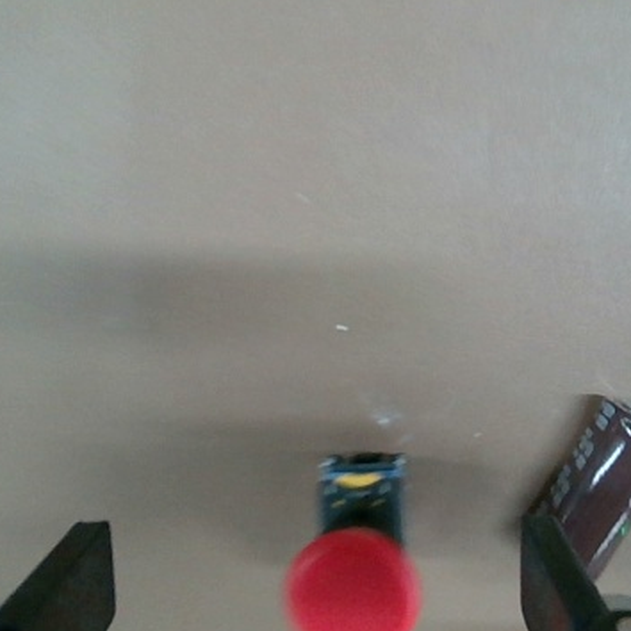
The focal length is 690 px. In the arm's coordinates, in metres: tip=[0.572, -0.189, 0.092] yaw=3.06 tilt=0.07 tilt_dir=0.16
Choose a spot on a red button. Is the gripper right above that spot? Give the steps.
Red button: at (352, 581)
Going straight down, the gripper lands at: (354, 408)
Error right in the image: about 0.004 m
Error up in the image: about -0.028 m
Image right, in the arm's axes = (cos(yaw), sin(yaw)) = (cos(3.06), sin(3.06)) = (-0.997, 0.082)
Image up, in the arm's axes = (-sin(yaw), cos(yaw)) = (-0.082, -0.997)
Move = error right * image right + error up * image up = 0.004 * (-0.997, 0.082) + (-0.028) * (-0.082, -0.997) = (-0.002, 0.028) m
Goal = tip + move = (0.572, -0.189) + (-0.002, 0.028) = (0.570, -0.161) m
Length of the move = sqrt((-0.002)^2 + 0.028^2) = 0.028 m
Lined up (within 0.02 m)? 0.028 >= 0.02, so no
